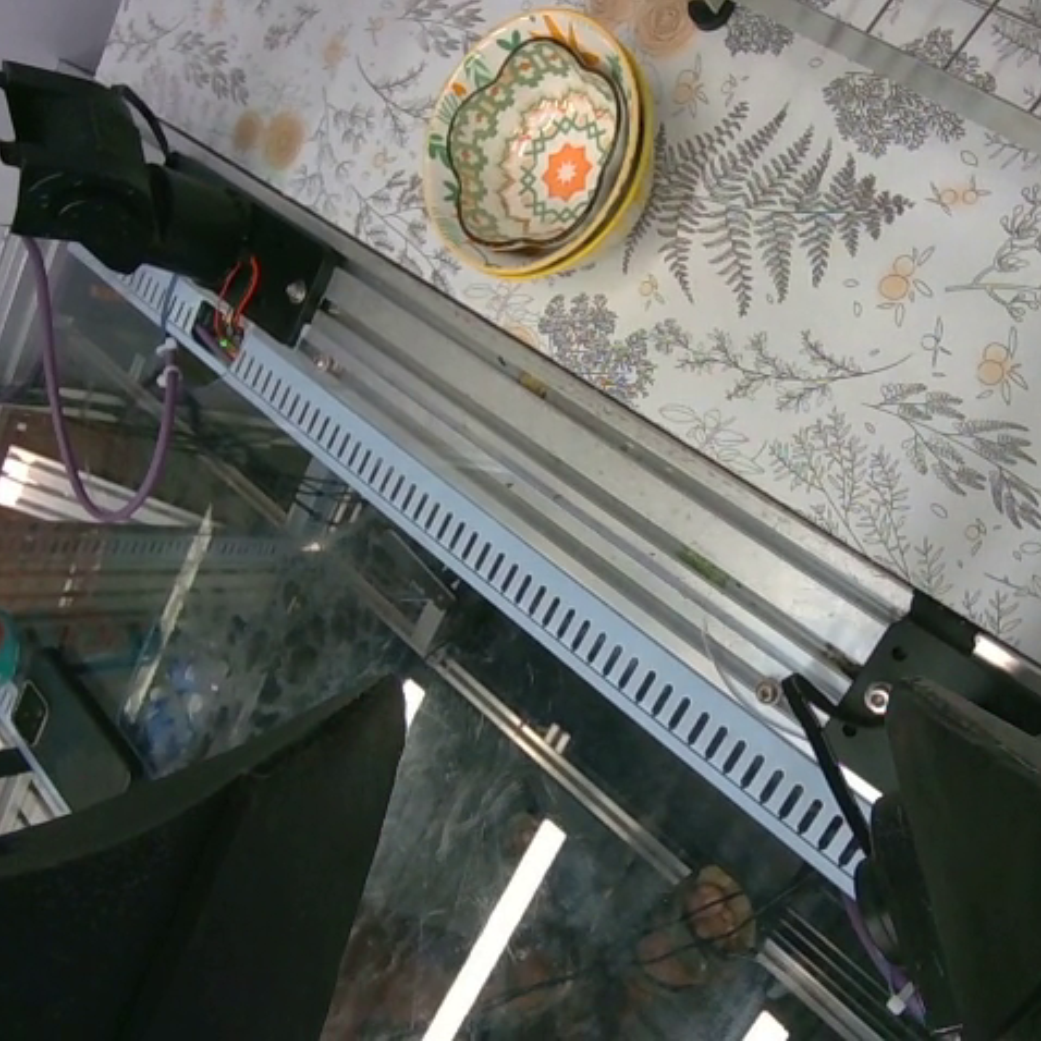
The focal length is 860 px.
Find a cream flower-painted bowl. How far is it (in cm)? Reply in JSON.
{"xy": [580, 33], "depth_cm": 38.3}
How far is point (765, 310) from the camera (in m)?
0.408
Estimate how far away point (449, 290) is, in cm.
50.1
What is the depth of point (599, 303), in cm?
45.2
